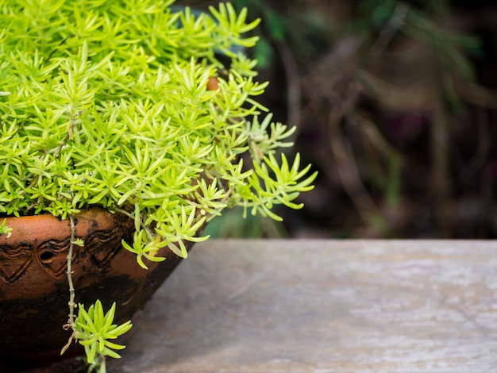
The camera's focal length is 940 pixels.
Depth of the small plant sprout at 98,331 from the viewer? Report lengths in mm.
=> 507 millimeters.
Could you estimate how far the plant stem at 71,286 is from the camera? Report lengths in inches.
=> 20.1 inches.
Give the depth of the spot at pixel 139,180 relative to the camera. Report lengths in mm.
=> 515 millimeters.
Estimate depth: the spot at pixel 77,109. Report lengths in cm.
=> 51.9 centimeters.
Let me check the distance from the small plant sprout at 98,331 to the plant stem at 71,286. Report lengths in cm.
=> 2.8 centimeters.
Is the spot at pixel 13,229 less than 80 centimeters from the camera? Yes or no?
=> Yes.
